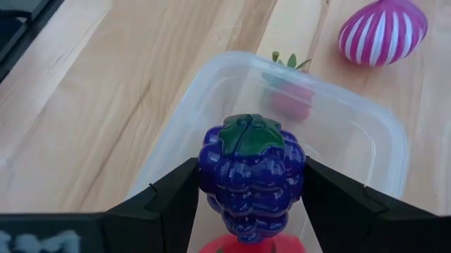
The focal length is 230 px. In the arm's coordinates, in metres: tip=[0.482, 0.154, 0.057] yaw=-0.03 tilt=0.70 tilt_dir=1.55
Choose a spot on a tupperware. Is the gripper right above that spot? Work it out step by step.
Tupperware: at (348, 132)
Going straight down, the gripper lands at: (249, 165)
Offset right in the picture ~ 0.085 m
Offset up in the picture ~ 0.037 m
Picture right, in the arm's axes = (cos(yaw), sin(yaw)) = (cos(-0.03), sin(-0.03)) = (1.000, -0.030)
Picture up, in the arm's axes = (-sin(yaw), cos(yaw)) = (0.030, 1.000)
Move = offset right * picture right + offset up * picture up = 0.085 * (1.000, -0.030) + 0.037 * (0.030, 1.000) = (0.086, 0.034) m
Goal = tip + move = (0.482, 0.154) + (0.086, 0.034) = (0.568, 0.188) m
Distance to move = sqrt(0.086**2 + 0.034**2) = 0.092 m
Lined up (within 0.02 m)? 0.092 >= 0.02, so no
